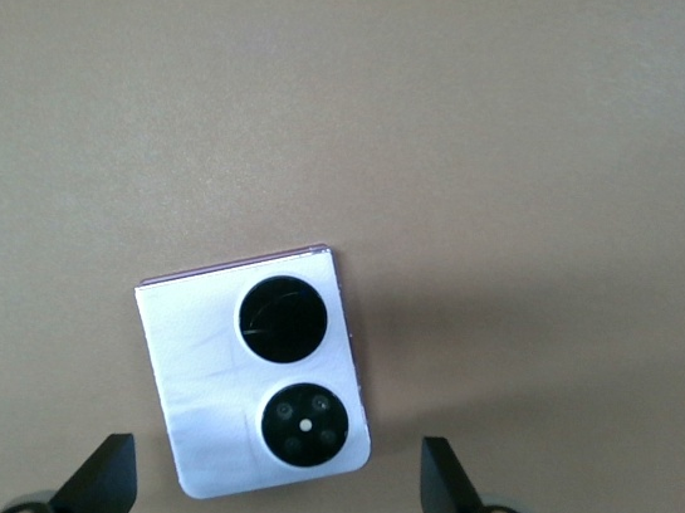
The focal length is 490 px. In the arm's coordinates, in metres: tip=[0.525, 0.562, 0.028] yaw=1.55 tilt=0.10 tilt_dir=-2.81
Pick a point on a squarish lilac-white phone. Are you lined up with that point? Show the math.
Squarish lilac-white phone: at (205, 384)
Going straight down, the gripper lands at: (286, 432)
Error right in the image: about -0.029 m
Error up in the image: about 0.018 m
Image right, in the arm's axes = (cos(yaw), sin(yaw)) = (cos(1.55), sin(1.55)) = (0.021, 1.000)
Image up, in the arm's axes = (-sin(yaw), cos(yaw)) = (-1.000, 0.021)
Move = error right * image right + error up * image up = -0.029 * (0.021, 1.000) + 0.018 * (-1.000, 0.021) = (-0.019, -0.029) m
Target = tip + move = (0.525, 0.562) + (-0.019, -0.029) = (0.506, 0.533) m
Length of the move = sqrt((-0.019)^2 + (-0.029)^2) = 0.035 m
Lined up (within 0.02 m)? 0.035 >= 0.02, so no
